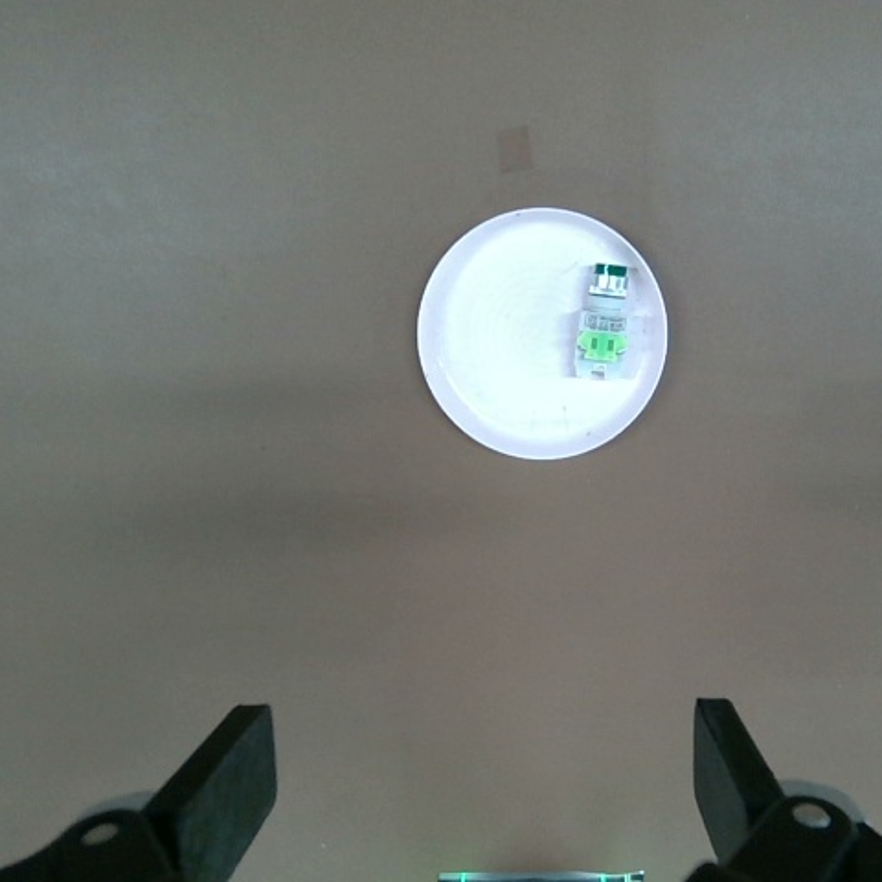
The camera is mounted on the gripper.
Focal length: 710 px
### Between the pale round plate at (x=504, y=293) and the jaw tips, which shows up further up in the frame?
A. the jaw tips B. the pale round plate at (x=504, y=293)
B. the pale round plate at (x=504, y=293)

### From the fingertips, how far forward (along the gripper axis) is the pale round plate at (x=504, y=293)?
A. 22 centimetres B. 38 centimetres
B. 38 centimetres

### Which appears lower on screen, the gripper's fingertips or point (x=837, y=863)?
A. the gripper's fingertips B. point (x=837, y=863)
B. point (x=837, y=863)

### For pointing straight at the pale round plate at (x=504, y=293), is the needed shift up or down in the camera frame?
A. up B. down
A. up

